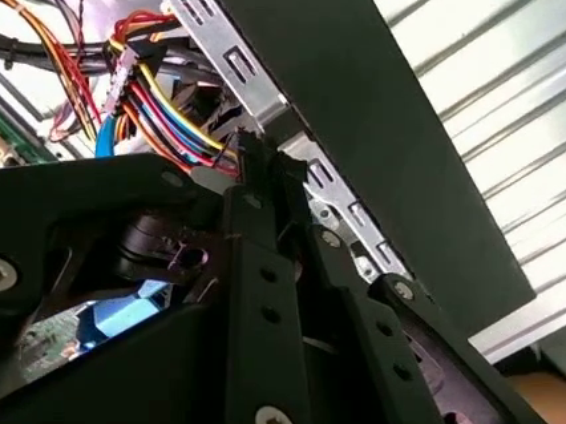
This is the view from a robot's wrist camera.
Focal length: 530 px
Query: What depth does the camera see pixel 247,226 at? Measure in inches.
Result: approx. 4.3in
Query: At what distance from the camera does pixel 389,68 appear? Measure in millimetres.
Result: approx. 167mm
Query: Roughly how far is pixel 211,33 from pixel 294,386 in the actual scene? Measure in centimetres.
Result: approx. 11.7cm
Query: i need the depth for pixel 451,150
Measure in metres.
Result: approx. 0.186m
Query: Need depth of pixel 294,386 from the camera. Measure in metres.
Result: approx. 0.072m
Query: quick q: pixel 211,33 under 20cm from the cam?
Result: yep
